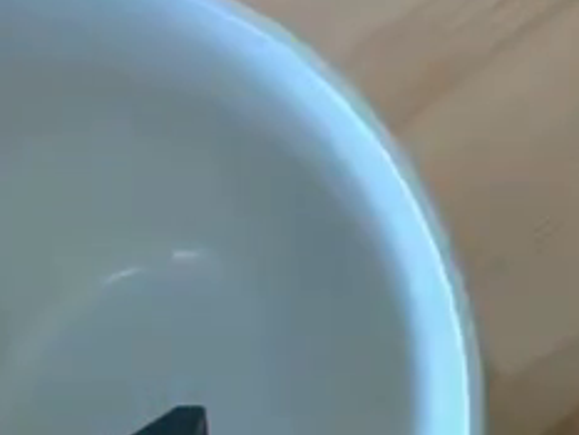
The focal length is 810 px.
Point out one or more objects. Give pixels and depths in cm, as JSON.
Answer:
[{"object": "white bowl", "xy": [8, 331], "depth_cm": 20.0}]

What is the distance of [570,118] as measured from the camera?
0.212m

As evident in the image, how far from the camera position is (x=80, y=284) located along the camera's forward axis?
205mm

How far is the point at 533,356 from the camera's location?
7.94 inches

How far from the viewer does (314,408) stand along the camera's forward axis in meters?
0.189

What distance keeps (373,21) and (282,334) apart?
0.092 m

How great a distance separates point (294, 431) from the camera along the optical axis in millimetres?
191

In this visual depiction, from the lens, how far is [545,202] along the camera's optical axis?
0.685 feet

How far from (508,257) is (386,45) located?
0.219 feet

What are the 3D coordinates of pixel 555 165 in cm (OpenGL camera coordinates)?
(7.0, 1.4, -21.0)

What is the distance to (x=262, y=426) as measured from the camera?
19.5cm

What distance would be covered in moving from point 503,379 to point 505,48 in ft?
0.289

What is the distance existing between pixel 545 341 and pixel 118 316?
110 mm

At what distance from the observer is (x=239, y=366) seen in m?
0.199

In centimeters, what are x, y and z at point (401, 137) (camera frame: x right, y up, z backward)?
(3.0, 2.1, -22.0)
